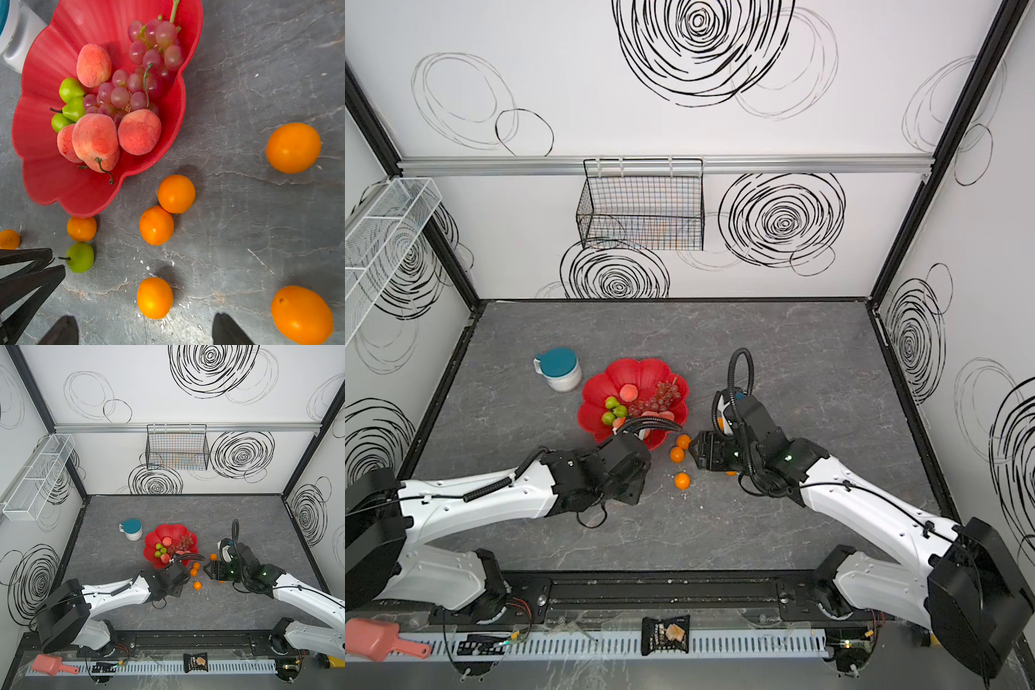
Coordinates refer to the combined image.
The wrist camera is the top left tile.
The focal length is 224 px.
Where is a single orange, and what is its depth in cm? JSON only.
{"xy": [154, 296], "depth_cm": 18.6}
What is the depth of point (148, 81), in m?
0.20
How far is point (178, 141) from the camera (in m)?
0.22
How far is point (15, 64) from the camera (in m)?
0.34
